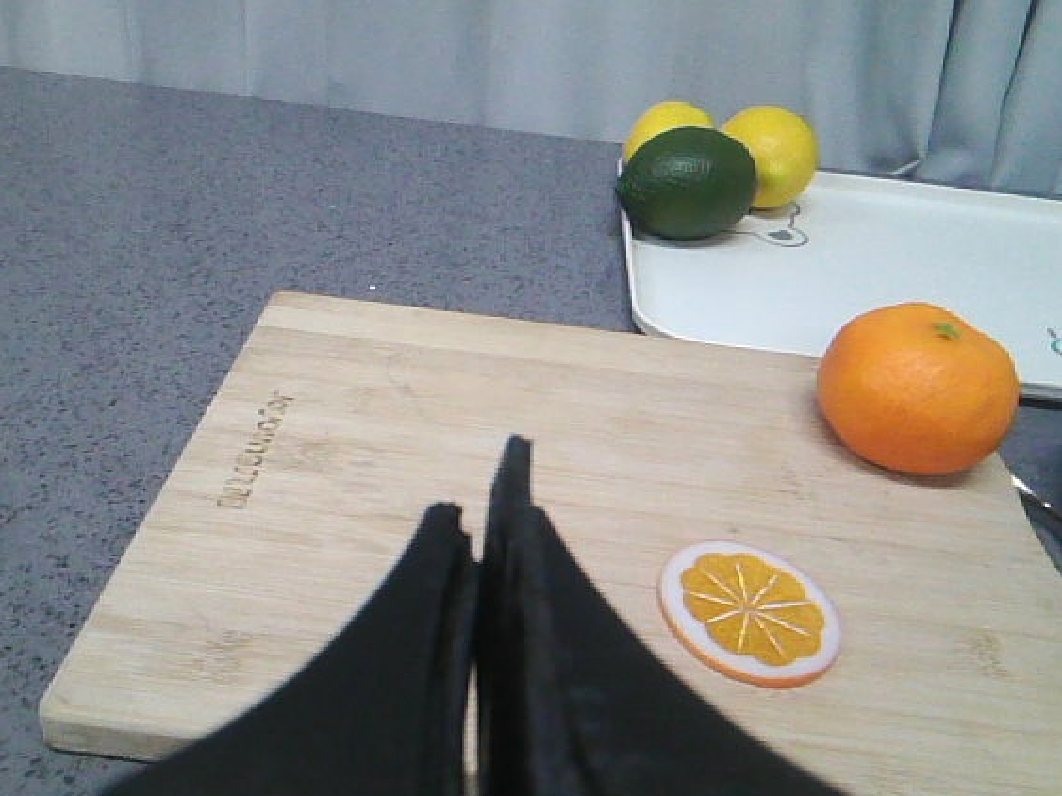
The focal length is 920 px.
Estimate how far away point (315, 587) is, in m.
0.297
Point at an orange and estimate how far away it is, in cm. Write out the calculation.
Position in the image: (915, 387)
Edges: (880, 464), (955, 315)
Apparent size = √((955 − 880)² + (464 − 315)²) = 167 px
True size ≈ 6.7 cm
Distance from the camera = focal length × true size ÷ apparent size = 920 × 6.7 ÷ 167 = 36.9 cm
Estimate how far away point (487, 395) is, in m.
0.395
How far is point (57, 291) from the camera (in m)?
0.464
